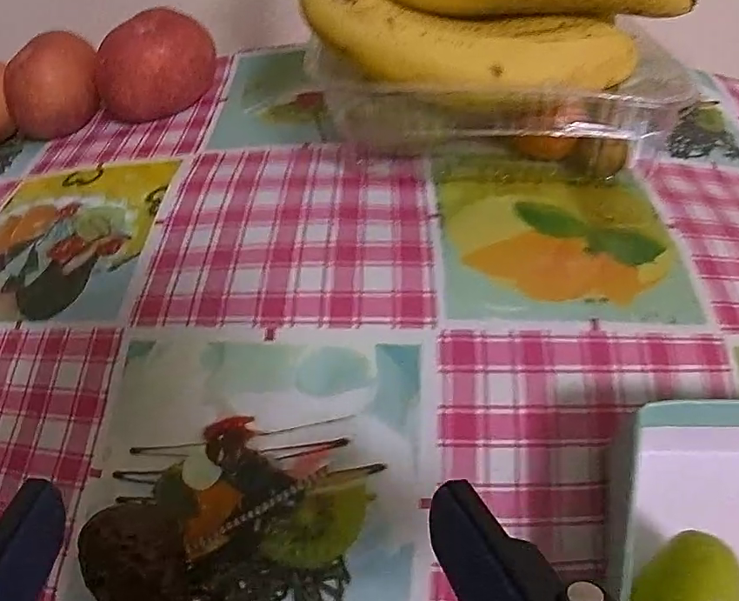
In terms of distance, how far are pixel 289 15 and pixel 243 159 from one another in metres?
0.151

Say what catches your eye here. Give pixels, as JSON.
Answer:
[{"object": "clear plastic box", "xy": [498, 107]}]

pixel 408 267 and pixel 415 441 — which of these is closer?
pixel 415 441

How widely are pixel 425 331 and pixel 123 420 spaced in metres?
0.115

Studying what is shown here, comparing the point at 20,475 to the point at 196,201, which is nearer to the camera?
the point at 20,475

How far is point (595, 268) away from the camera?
0.207 metres

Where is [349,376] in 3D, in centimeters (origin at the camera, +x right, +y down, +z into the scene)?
(-0.7, 2.6, 18.4)

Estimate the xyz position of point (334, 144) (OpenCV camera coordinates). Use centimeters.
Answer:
(-1.6, -8.2, 27.4)

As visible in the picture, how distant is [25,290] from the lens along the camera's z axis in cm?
21.6

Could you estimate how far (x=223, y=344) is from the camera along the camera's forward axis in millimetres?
193

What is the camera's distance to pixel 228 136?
28.7cm

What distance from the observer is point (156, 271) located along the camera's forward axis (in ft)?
0.712

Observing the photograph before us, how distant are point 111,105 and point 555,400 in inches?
11.55

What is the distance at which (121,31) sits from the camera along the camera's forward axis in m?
0.274

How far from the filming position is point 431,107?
21.5 centimetres

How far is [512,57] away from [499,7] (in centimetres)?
4.5

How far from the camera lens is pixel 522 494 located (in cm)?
15.8

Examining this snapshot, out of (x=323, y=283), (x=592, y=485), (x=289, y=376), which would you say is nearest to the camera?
(x=592, y=485)
